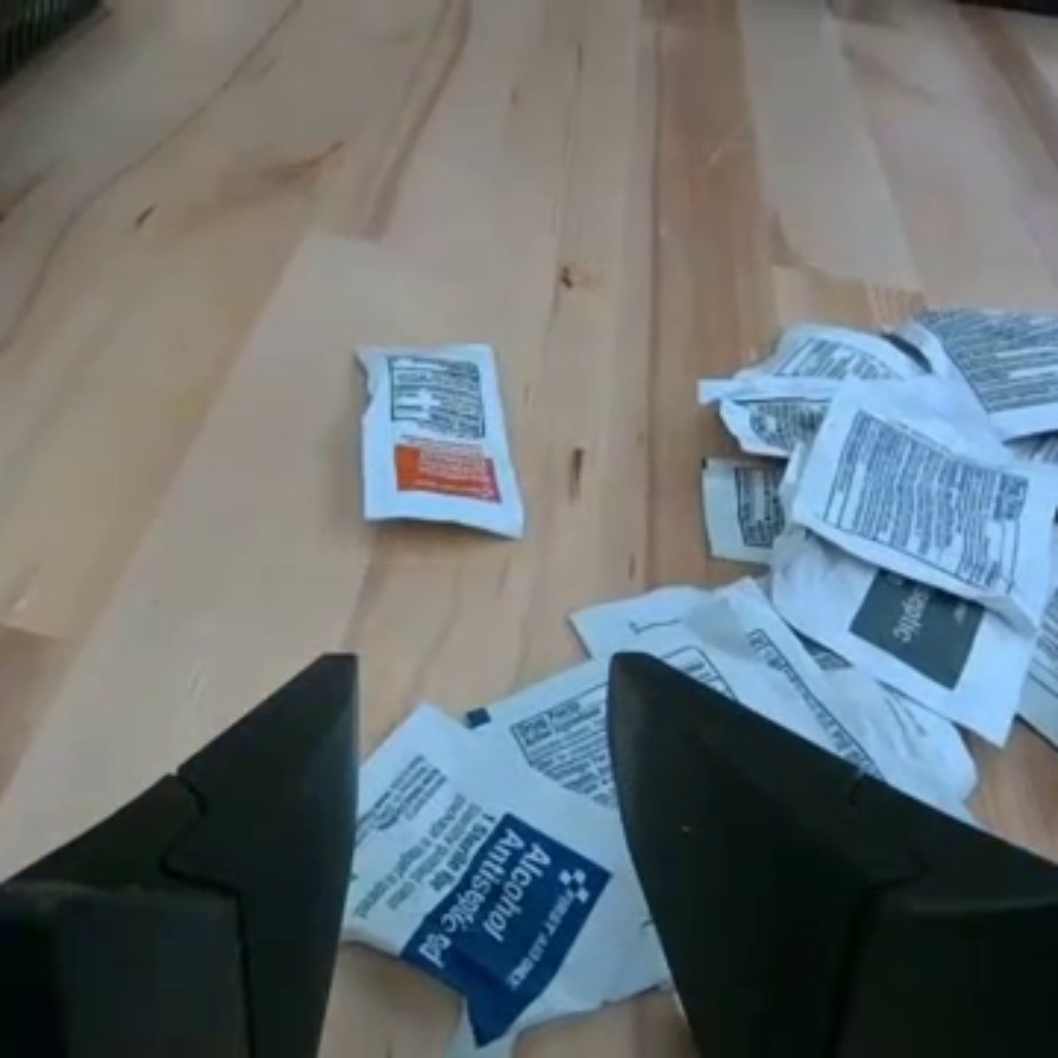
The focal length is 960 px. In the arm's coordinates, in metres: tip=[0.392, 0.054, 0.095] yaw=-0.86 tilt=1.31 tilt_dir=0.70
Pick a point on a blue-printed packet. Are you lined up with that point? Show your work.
Blue-printed packet: pixel (504, 889)
Going straight down, the gripper lands at: (463, 918)
Offset right in the picture ≈ 0.006 m
Offset up in the picture ≈ 0.005 m
Picture right, in the arm's axes = (cos(yaw), sin(yaw)) = (cos(-0.86), sin(-0.86)) = (0.652, -0.758)
Picture up, in the arm's axes = (-sin(yaw), cos(yaw)) = (0.758, 0.652)
Move = offset right × picture right + offset up × picture up = 0.006 × (0.652, -0.758) + 0.005 × (0.758, 0.652) = (0.008, -0.001) m
Target = tip + move = (0.392, 0.054) + (0.008, -0.001) = (0.400, 0.053) m
Distance to move = √(0.008² + (-0.001)²) = 0.008 m
Lined up (within 0.02 m)? 0.008 < 0.02, so yes
